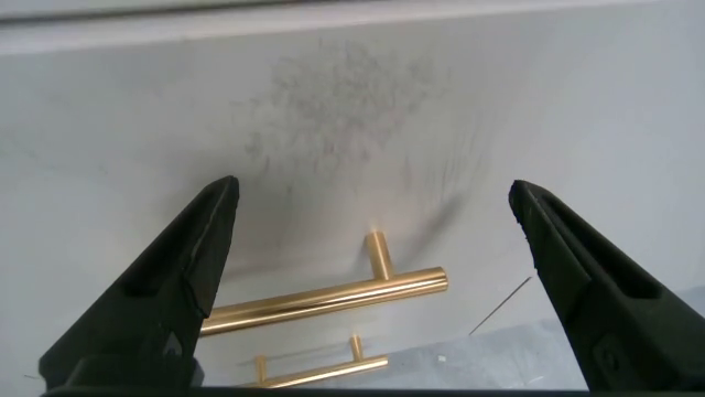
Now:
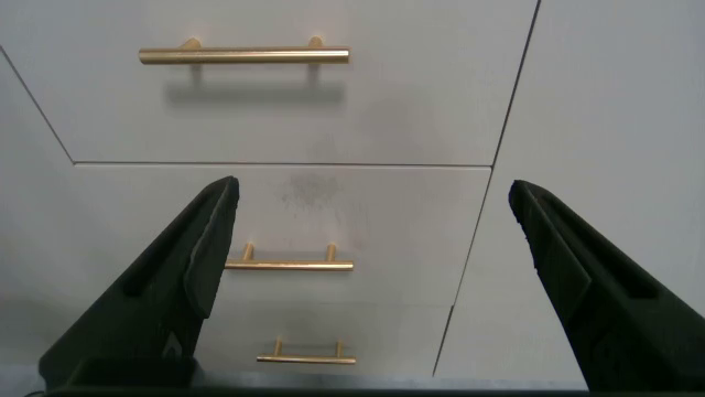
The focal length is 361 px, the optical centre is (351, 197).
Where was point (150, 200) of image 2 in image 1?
out of view
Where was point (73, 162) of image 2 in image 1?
out of view
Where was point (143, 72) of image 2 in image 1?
out of view
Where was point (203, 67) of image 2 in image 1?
out of view
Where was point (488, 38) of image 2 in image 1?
out of view
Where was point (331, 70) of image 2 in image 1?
out of view
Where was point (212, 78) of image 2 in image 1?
out of view
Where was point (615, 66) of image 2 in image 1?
out of view
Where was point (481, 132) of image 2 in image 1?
out of view
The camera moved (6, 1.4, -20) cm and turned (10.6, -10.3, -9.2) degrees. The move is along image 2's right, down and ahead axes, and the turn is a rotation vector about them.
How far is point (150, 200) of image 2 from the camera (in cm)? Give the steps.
Same point in image 1: out of view, so can't triangulate
Depth ≈ 37.6 cm
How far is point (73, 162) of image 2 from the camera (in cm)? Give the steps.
Same point in image 1: out of view, so can't triangulate
Depth ≈ 34.7 cm
